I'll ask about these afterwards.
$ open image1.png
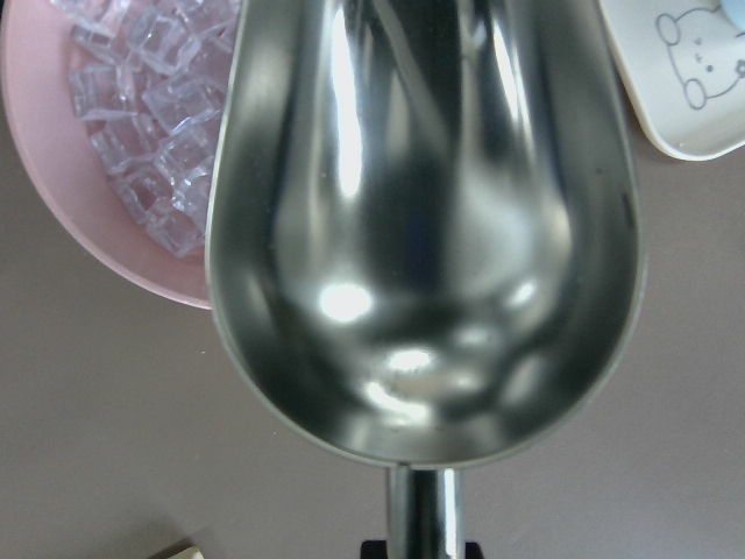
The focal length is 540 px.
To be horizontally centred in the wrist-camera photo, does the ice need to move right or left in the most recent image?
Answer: right
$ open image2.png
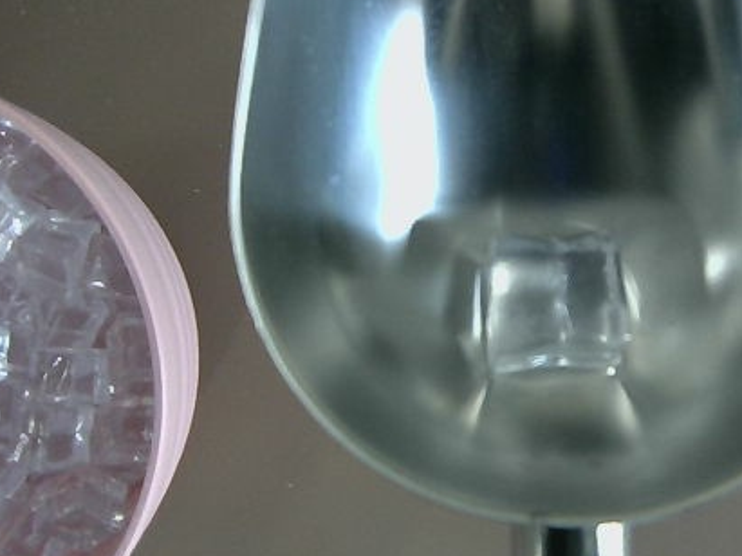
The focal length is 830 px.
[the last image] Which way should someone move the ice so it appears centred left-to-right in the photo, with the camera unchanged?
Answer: left
